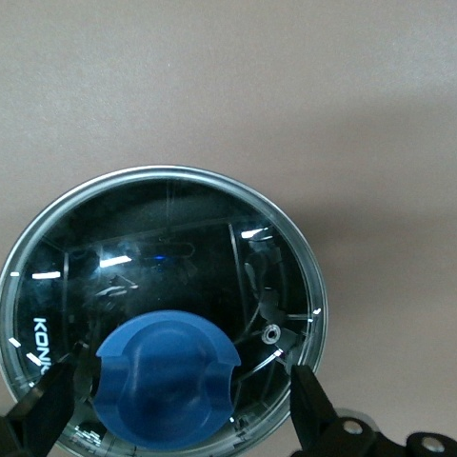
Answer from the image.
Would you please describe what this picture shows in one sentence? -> A round, see-through lid with a blue knob is on a plain beige surface, with the black fingers of a gripper at the bottom edge.
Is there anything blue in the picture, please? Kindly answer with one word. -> Yes
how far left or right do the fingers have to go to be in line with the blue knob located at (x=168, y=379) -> Left: 5 mm
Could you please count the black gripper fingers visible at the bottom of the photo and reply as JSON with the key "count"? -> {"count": 2}
